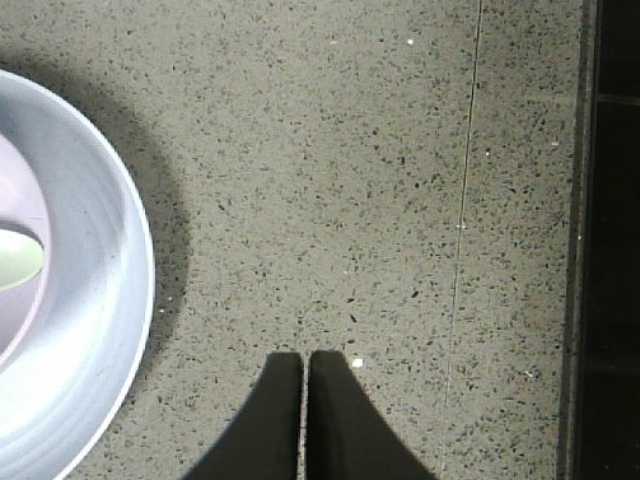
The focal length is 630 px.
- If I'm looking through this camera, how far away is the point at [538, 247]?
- 316 millimeters from the camera.
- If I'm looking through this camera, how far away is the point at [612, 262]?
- 312 millimeters from the camera.
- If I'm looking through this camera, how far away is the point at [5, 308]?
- 299 millimeters from the camera.
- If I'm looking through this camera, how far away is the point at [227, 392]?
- 305 millimeters from the camera.
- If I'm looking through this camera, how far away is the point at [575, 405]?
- 300 millimeters from the camera.
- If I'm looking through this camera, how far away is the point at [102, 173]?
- 303 millimeters from the camera.
